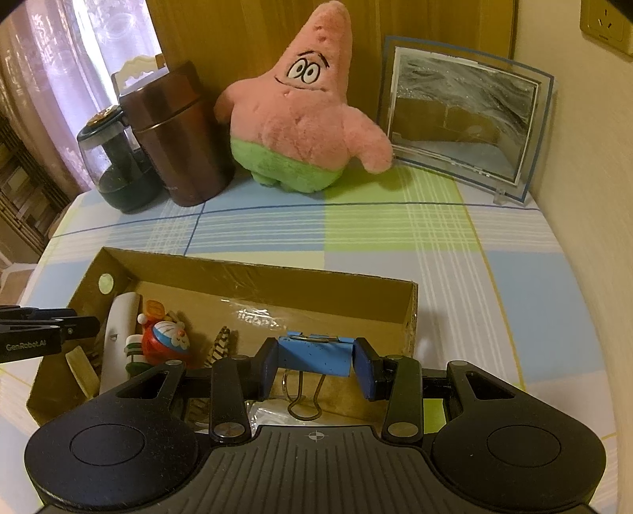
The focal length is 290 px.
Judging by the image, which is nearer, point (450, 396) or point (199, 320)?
point (450, 396)

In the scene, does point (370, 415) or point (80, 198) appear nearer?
point (370, 415)

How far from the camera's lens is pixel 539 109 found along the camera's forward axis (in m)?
0.227

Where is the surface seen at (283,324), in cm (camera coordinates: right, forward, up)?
(-2.9, 26.3, -4.6)

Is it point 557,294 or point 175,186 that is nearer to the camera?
point 557,294

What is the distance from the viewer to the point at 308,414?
0.702ft

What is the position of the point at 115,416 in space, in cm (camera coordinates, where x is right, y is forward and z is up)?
(-4.7, 5.2, -3.4)

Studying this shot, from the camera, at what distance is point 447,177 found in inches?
13.86

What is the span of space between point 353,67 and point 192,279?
333 mm

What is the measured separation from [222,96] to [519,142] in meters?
0.380

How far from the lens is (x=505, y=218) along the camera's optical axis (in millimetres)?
302

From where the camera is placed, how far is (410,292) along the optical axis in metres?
0.205

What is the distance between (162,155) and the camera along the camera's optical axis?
33.0 cm

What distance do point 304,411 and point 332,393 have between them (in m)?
0.027

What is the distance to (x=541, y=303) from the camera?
0.765 feet

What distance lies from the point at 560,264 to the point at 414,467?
33.6 cm

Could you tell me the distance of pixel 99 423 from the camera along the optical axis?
0.048m
